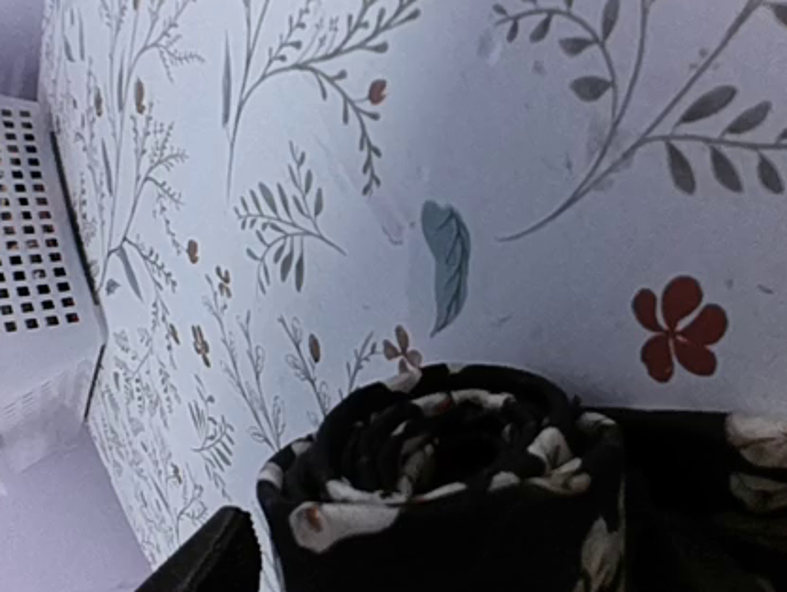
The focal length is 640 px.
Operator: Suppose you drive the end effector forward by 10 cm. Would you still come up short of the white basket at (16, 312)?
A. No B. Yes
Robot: B. Yes
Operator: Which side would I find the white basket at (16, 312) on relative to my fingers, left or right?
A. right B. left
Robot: B. left
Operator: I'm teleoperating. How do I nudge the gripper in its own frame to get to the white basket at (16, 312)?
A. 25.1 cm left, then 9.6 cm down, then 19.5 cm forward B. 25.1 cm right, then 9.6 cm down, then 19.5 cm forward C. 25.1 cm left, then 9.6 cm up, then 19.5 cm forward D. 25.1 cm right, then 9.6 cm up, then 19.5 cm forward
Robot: A. 25.1 cm left, then 9.6 cm down, then 19.5 cm forward
